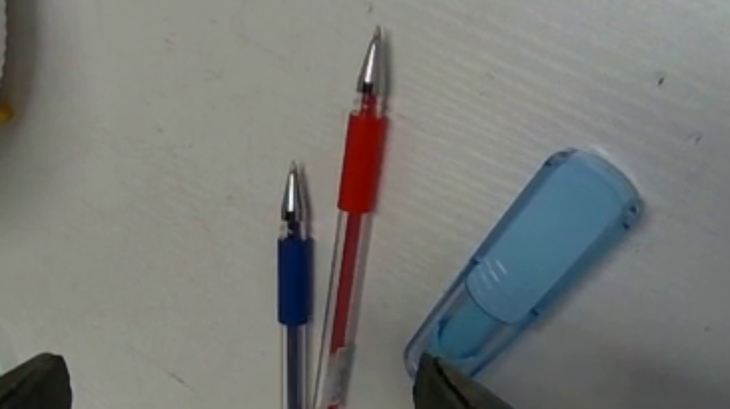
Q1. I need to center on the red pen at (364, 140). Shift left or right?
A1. The red pen at (364, 140)? right.

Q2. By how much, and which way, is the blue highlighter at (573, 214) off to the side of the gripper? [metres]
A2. Around 0.083 m right.

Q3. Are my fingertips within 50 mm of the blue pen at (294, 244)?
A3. no

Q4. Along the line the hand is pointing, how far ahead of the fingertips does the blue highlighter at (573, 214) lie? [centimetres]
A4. The blue highlighter at (573, 214): 6.0 cm.

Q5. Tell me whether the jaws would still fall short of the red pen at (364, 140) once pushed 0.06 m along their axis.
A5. yes

